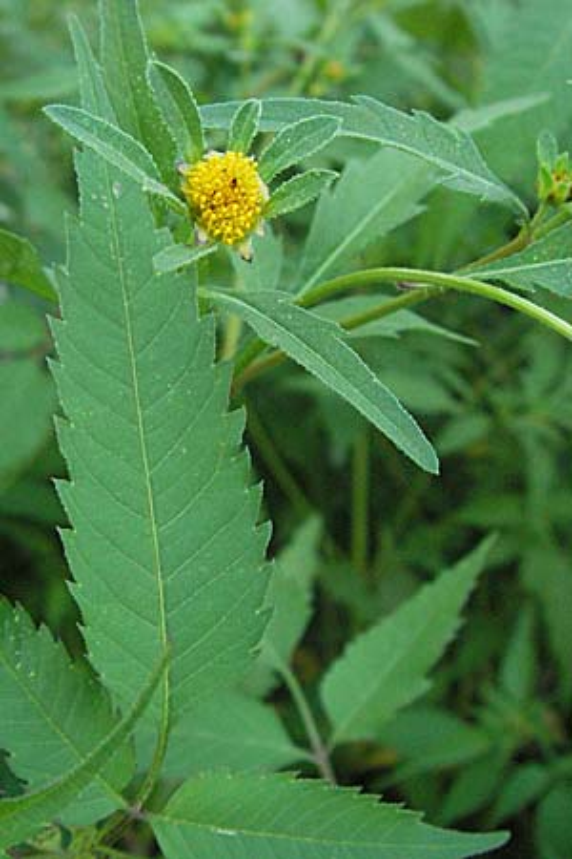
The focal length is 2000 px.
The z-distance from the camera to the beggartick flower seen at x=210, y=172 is 28 cm.
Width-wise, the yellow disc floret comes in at 1 cm.
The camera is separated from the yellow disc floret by 28 cm.
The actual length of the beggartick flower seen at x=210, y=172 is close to 4 cm.
